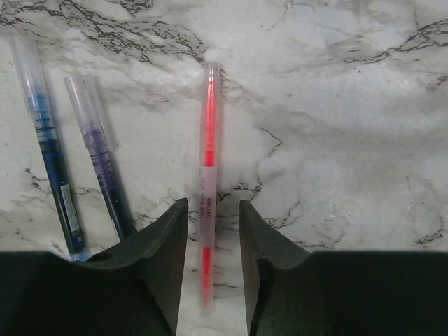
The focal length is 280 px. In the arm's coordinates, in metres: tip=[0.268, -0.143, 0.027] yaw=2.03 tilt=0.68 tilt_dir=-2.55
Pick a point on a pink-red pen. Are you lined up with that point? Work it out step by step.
Pink-red pen: at (211, 104)
Spot straight below the gripper: (216, 200)
Offset right in the image ≈ -0.002 m
Offset up in the image ≈ 0.055 m
Image right, in the arm's axes = (cos(yaw), sin(yaw)) = (cos(2.03), sin(2.03)) = (-0.443, 0.896)
Image up, in the arm's axes = (-sin(yaw), cos(yaw)) = (-0.896, -0.443)
Move = offset right × image right + offset up × image up = -0.002 × (-0.443, 0.896) + 0.055 × (-0.896, -0.443) = (-0.048, -0.026) m
Goal = tip + move = (0.268, -0.143) + (-0.048, -0.026) = (0.220, -0.169) m
Distance to move = √((-0.048)² + (-0.026)²) = 0.055 m
Lined up (within 0.02 m)? 0.055 ≥ 0.02, so no
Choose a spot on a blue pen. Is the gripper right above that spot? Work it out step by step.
Blue pen: at (25, 55)
Spot straight below the gripper: (216, 200)
Offset right in the image ≈ -0.109 m
Offset up in the image ≈ 0.083 m
Image right, in the arm's axes = (cos(yaw), sin(yaw)) = (cos(2.03), sin(2.03)) = (-0.443, 0.896)
Image up, in the arm's axes = (-sin(yaw), cos(yaw)) = (-0.896, -0.443)
Move = offset right × image right + offset up × image up = -0.109 × (-0.443, 0.896) + 0.083 × (-0.896, -0.443) = (-0.026, -0.134) m
Goal = tip + move = (0.268, -0.143) + (-0.026, -0.134) = (0.242, -0.277) m
Distance to move = √((-0.026)² + (-0.134)²) = 0.136 m
Lined up (within 0.02 m)? 0.136 ≥ 0.02, so no
